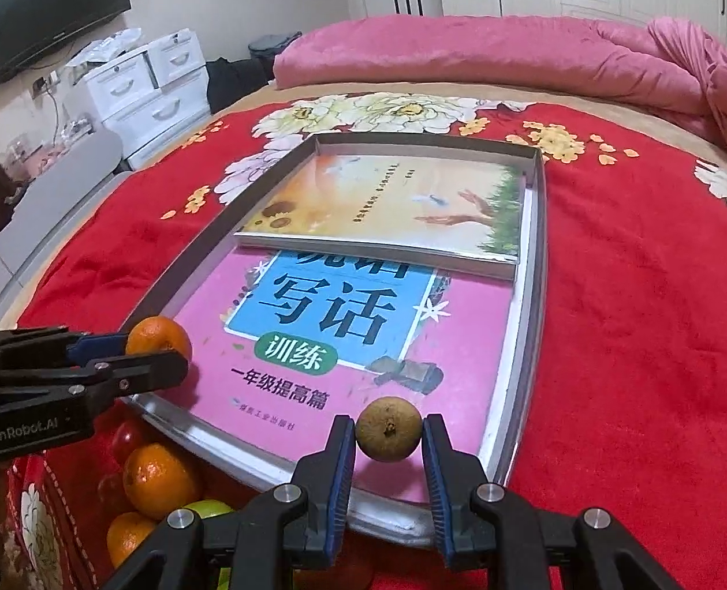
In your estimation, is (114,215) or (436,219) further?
(114,215)

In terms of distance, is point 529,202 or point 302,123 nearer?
point 529,202

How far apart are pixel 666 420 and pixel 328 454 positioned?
16.0 cm

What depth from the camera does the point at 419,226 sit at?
23.0 cm

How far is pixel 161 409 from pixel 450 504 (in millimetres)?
173

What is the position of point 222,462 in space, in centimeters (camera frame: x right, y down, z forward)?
(-5.8, 6.5, 12.1)

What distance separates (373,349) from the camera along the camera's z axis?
181mm

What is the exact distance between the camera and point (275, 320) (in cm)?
20.8

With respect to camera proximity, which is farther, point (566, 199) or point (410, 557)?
point (566, 199)

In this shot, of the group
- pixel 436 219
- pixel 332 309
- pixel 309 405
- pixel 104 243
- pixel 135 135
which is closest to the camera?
pixel 309 405

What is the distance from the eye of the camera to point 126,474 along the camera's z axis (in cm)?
12.6

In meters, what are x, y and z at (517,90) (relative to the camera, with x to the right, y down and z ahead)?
(0.256, -0.366, 0.500)

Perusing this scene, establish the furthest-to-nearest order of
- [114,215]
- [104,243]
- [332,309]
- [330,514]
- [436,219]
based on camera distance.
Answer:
[114,215] → [104,243] → [436,219] → [332,309] → [330,514]

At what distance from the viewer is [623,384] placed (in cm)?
13.6

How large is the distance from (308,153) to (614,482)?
36.3cm

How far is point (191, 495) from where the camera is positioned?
0.14 metres

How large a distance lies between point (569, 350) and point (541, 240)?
0.07 metres

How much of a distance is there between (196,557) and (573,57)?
0.74 m

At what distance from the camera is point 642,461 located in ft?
0.35

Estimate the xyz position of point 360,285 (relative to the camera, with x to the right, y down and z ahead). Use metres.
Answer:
(-0.002, -0.006, 0.215)

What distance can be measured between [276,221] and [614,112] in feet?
1.81

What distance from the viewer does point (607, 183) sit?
9.55 inches

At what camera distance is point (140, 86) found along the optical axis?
1.02m
